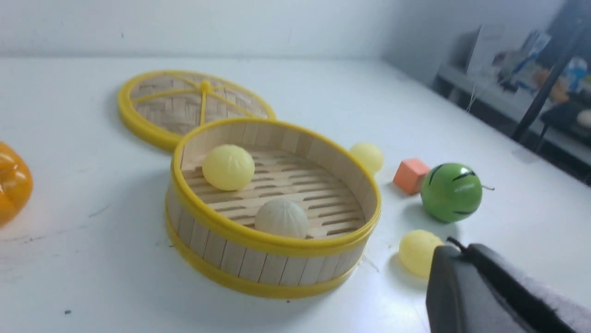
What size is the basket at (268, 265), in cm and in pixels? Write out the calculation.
Actual size ≈ 19.1 cm
Edge pixels: (172, 179), (367, 239)
Apparent size = √((367 − 172)² + (239 − 179)²) = 204 px
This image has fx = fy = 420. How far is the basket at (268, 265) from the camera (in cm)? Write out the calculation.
Distance from the camera = focal length × actual size ÷ apparent size = 420 × 19.1 ÷ 204 = 39.3 cm
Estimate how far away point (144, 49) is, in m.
0.714
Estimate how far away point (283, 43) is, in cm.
89.2
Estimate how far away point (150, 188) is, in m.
0.458
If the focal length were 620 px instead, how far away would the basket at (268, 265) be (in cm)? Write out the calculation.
Distance from the camera = focal length × actual size ÷ apparent size = 620 × 19.1 ÷ 204 = 58.0 cm
